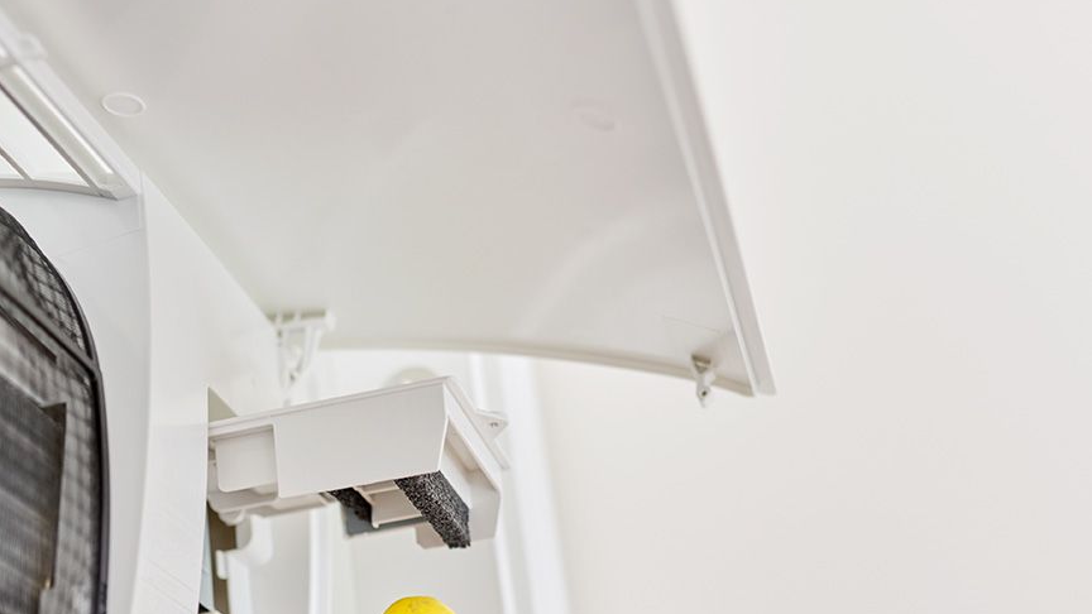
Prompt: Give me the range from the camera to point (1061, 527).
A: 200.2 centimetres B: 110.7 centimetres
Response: B: 110.7 centimetres

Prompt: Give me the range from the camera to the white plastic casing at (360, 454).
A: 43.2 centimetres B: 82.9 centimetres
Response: B: 82.9 centimetres

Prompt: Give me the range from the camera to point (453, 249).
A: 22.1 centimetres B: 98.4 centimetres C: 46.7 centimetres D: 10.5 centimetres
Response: B: 98.4 centimetres

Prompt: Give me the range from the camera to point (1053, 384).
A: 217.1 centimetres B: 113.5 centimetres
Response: B: 113.5 centimetres

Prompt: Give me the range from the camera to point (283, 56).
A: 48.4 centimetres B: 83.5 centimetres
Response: B: 83.5 centimetres

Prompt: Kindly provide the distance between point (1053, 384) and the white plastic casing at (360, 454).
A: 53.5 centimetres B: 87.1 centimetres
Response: A: 53.5 centimetres

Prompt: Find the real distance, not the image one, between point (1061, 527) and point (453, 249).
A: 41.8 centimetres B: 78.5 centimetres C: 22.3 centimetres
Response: A: 41.8 centimetres

